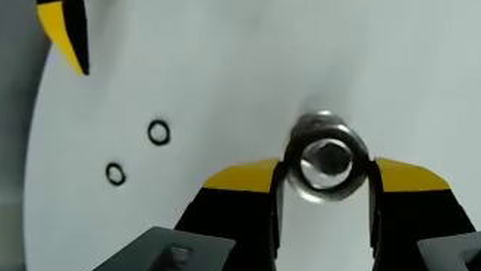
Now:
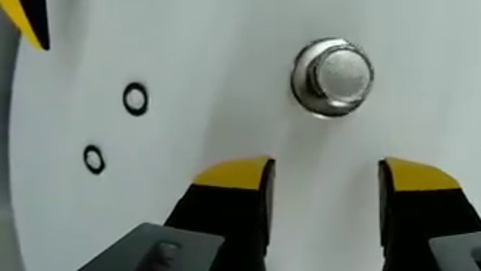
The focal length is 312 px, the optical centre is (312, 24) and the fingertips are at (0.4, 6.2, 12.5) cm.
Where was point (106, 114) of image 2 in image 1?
[129, 139]
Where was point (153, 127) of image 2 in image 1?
[172, 155]
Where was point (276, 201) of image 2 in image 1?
[284, 212]
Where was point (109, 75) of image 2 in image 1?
[135, 105]
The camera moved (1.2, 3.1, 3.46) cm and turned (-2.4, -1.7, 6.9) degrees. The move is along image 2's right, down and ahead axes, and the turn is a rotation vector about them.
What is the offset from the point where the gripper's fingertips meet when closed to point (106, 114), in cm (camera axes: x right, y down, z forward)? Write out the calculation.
Match in image 1: (129, 139)
Lens distortion: too large to triangulate
Estimated depth ≈ 14.6 cm
Right of the camera ≈ -11.9 cm
Down from the camera ≈ 5.2 cm
From the fingertips = (right, down, depth) - fingertips = (-11.9, 5.2, 14.6) - (0.4, 6.2, 12.5) = (-12.3, -1.0, 2.1) cm
Is that point where the fingertips would close? no
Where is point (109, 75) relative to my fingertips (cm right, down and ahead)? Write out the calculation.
Match in image 1: (135, 105)
Lens distortion: too large to triangulate
Estimated depth ≈ 15.1 cm
Right of the camera ≈ -11.8 cm
Down from the camera ≈ 3.0 cm
From the fingertips = (right, down, depth) - fingertips = (-11.8, 3.0, 15.1) - (0.4, 6.2, 12.5) = (-12.2, -3.2, 2.6) cm
Is that point where the fingertips would close? no
